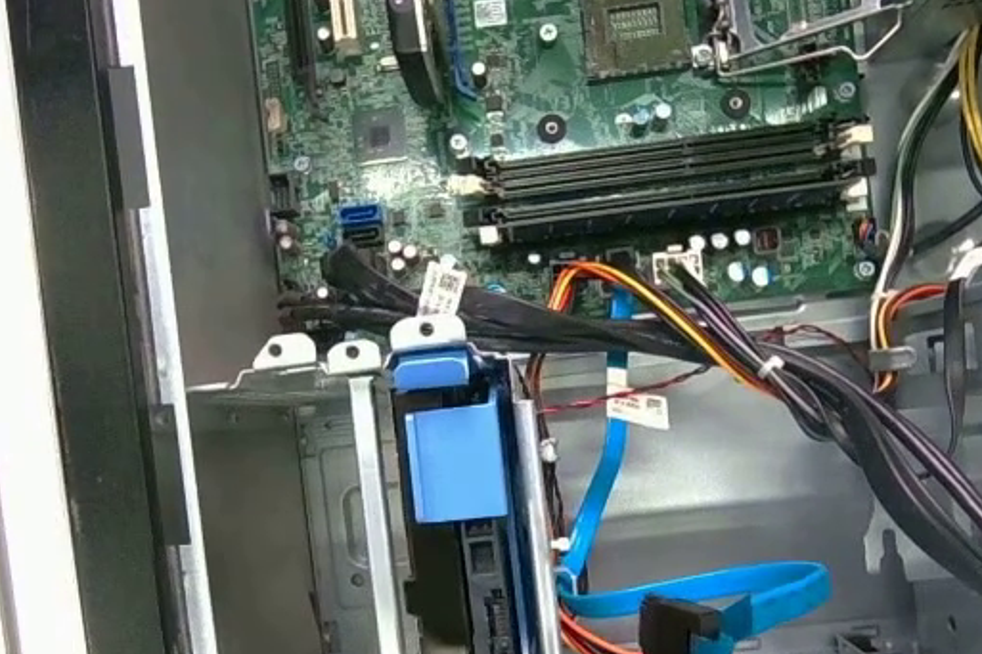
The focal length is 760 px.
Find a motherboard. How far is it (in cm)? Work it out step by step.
Pixel: (512, 117)
Edge pixels: (265, 132), (868, 132)
Size in pixels = 868 - 265 = 603 px
Physical size: about 23.9 cm
Depth = focal length * physical size / size in pixels = 760 * 23.9 / 603 = 30.1 cm
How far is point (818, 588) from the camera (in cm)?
19.2
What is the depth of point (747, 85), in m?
0.304
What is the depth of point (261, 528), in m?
0.268
